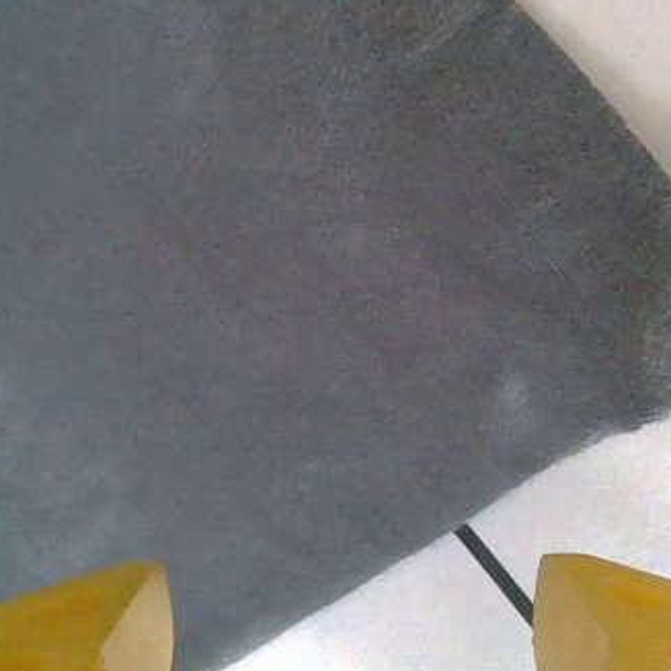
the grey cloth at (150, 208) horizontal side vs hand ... left
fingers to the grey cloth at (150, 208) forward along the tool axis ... 9 centimetres
